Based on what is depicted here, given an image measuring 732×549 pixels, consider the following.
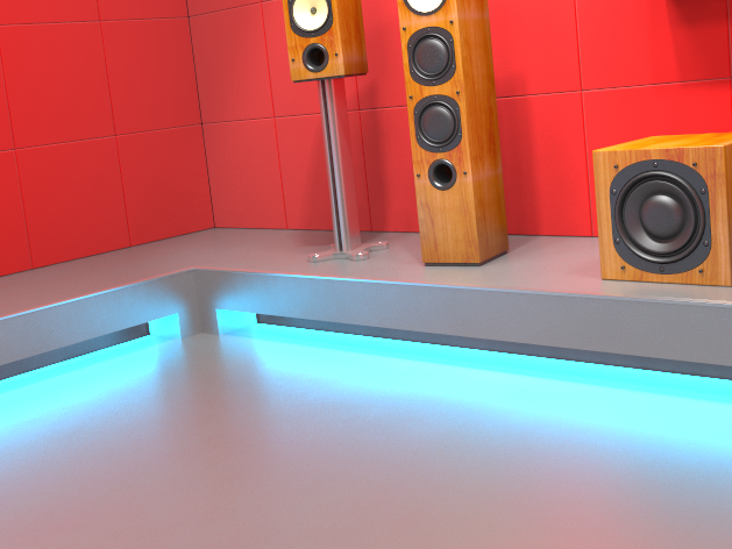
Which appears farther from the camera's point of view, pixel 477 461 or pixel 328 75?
pixel 328 75

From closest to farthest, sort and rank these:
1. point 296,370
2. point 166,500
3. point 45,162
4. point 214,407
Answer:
point 166,500, point 214,407, point 296,370, point 45,162

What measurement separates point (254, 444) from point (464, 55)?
1378 mm

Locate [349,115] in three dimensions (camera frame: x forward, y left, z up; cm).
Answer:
(421, 7, 65)

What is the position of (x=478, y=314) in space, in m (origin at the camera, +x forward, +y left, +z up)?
(2.99, -0.32, -0.11)

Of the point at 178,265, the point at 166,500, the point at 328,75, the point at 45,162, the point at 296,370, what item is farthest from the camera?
the point at 45,162

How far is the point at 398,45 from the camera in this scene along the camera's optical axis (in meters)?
3.97

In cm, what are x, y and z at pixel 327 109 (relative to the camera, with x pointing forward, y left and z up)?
(360, 13, 58)

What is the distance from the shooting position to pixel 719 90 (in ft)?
10.5

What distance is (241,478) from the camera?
2.37 metres

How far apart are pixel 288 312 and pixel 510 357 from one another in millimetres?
803

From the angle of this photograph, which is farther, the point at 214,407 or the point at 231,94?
the point at 231,94

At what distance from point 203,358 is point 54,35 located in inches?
65.4

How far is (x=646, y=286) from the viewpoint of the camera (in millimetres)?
2777

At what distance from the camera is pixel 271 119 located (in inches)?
178

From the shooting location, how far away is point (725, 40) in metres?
3.17

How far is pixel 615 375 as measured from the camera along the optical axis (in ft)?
9.46

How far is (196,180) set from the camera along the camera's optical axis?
4820 millimetres

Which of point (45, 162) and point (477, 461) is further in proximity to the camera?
point (45, 162)

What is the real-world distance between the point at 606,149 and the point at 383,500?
1.21m

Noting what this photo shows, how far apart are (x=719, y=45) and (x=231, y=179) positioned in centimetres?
234

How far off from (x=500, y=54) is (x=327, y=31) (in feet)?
2.10

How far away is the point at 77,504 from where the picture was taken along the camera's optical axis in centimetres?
231
